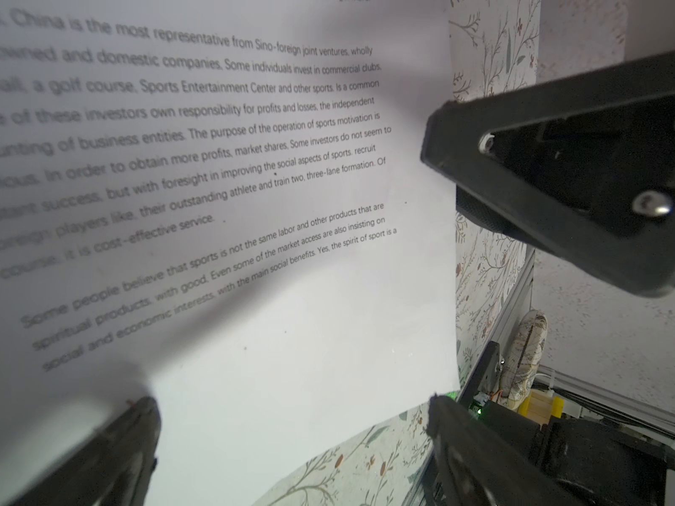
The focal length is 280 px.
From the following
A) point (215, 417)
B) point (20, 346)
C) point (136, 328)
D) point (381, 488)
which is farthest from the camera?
point (381, 488)

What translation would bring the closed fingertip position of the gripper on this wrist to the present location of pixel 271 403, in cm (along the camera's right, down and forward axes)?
(-1.7, 1.6, 3.7)

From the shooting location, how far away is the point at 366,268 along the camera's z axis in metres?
0.16

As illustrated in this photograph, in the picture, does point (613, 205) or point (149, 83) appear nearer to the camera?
point (149, 83)

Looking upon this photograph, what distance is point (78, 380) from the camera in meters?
0.07

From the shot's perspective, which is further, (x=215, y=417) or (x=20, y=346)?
(x=215, y=417)

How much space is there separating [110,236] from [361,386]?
157 mm

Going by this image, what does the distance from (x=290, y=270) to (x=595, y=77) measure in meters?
0.11

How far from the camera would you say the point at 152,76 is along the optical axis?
7.6 centimetres

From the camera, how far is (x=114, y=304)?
7.8cm

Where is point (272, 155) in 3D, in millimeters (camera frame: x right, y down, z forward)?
(-26, -36, 109)

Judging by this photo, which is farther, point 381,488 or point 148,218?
point 381,488

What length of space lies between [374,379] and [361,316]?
0.172 ft

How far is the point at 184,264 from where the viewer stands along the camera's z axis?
0.09m

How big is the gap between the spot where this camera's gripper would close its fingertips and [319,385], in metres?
0.06

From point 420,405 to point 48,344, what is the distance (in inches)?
10.76

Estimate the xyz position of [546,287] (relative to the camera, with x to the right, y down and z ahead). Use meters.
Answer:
(0.378, 0.059, 0.583)

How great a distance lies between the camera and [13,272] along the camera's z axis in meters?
0.06

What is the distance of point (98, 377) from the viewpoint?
7.8cm

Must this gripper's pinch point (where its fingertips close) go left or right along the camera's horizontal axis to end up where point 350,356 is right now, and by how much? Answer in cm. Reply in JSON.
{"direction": "right", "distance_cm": 2.1}

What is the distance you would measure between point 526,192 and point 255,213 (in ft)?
0.30

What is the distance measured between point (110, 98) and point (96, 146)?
1.3 cm

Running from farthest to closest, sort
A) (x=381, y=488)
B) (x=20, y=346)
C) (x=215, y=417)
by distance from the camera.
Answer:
(x=381, y=488) → (x=215, y=417) → (x=20, y=346)

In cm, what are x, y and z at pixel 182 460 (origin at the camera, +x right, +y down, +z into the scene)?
(-6.1, 7.6, 10.4)

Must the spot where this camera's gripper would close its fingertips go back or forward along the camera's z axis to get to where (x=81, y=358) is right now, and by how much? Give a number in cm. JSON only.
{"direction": "back", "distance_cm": 1.9}

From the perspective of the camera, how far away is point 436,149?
9.7 cm

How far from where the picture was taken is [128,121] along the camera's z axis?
7.4 cm
